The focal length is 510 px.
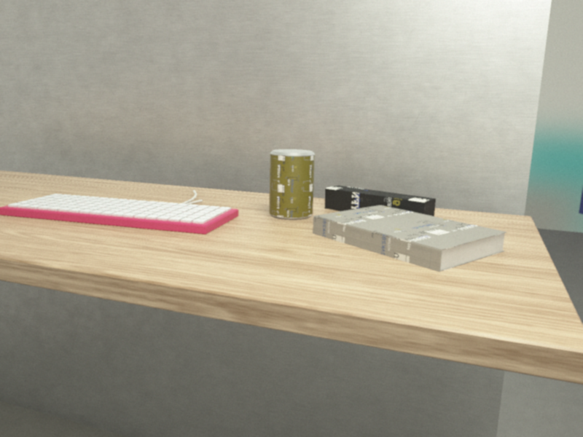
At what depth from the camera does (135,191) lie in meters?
1.065

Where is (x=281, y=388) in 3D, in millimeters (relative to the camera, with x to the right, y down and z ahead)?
(-28, 481, 1449)

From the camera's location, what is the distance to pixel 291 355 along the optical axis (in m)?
1.416

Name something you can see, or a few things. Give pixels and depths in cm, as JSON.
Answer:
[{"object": "keyboard", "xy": [123, 213], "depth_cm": 78.2}, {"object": "box", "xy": [375, 198], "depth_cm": 86.9}, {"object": "book", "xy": [410, 236], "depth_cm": 64.3}, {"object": "can", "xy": [291, 183], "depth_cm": 82.2}]

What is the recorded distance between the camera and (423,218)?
2.465 feet

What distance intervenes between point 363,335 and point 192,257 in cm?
25.0

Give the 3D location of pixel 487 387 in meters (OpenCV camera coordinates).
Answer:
(0.478, 0.413, 1.248)

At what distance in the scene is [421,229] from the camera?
67.9cm

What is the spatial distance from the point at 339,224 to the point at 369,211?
0.323ft

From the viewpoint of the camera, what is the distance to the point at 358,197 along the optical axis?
89.0 cm

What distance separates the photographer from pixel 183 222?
0.743 meters

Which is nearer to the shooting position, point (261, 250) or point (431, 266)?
point (431, 266)

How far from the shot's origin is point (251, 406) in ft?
4.908

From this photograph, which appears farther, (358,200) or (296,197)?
(358,200)

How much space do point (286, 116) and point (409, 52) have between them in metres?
0.331

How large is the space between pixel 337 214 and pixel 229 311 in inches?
11.77

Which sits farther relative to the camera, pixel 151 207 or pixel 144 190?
pixel 144 190

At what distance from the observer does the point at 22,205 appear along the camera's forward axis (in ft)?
2.679
